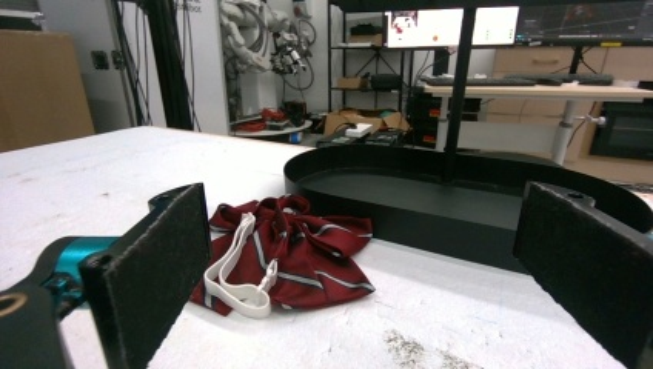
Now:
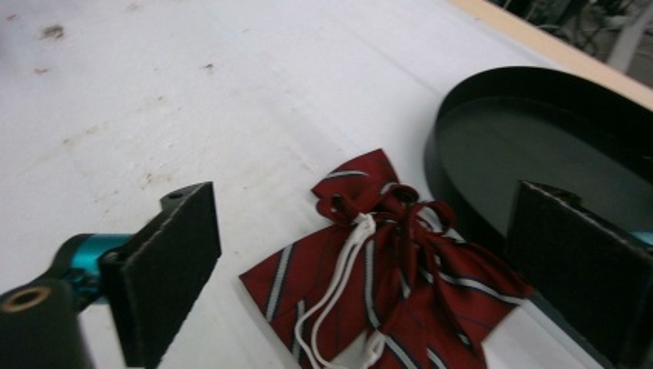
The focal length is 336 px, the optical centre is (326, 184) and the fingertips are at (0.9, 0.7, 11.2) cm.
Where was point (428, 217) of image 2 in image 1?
[292, 211]
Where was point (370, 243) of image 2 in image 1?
[255, 232]
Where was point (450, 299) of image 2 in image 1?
[319, 238]
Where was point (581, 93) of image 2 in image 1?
[375, 153]
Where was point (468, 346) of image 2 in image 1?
[342, 260]
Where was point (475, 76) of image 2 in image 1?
[303, 154]
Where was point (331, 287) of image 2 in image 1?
[228, 251]
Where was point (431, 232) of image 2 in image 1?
[297, 215]
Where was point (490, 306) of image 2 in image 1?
[350, 239]
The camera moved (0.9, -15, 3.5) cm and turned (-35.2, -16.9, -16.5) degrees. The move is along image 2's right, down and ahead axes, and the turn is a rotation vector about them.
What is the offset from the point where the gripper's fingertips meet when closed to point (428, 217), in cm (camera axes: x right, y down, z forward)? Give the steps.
In image 1: (292, 211)
Lens distortion: small
With the camera's turn undone = (292, 211) rotated by (35.2, 16.9, 16.5) degrees = (424, -12)
Parallax in y = -12 - 217 = -229 px
Pixels from centre = -12 - 184 = -196 px
Depth = (focal length * move down - pixels from centre * move ahead) / parallax = (336 * (-15) - (-196) * 3.5) / (-229) = (-5040 - (-686)) / (-229) = -4354 / (-229) = 19.0 cm
Right of the camera = (x - centre x) * depth / focal length = (428 - 326) * 19.0 / 336 = 5.8 cm
Down from the camera = (y - centre y) * depth / focal length = (217 - 184) * 19.0 / 336 = 1.9 cm
From the fingertips = (right, down, depth) - fingertips = (5.8, 1.9, 19.0) - (0.9, 0.7, 11.2) = (4.9, 1.2, 7.8) cm
Between the fingers? no
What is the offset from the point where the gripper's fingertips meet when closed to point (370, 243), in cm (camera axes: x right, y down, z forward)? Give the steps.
In image 1: (255, 232)
Lens distortion: small
With the camera's turn undone = (255, 232) rotated by (35.2, 16.9, 16.5) degrees = (376, 5)
Parallax in y = 5 - 243 = -238 px
Pixels from centre = 5 - 184 = -179 px
Depth = (focal length * move down - pixels from centre * move ahead) / parallax = (336 * (-15) - (-179) * 3.5) / (-238) = (-5040 - (-626.5)) / (-238) = -4413.5 / (-238) = 18.5 cm
Right of the camera = (x - centre x) * depth / focal length = (370 - 326) * 18.5 / 336 = 2.4 cm
Down from the camera = (y - centre y) * depth / focal length = (243 - 184) * 18.5 / 336 = 3.2 cm
From the fingertips = (right, down, depth) - fingertips = (2.4, 3.2, 18.5) - (0.9, 0.7, 11.2) = (1.5, 2.5, 7.3) cm
Between the fingers? no
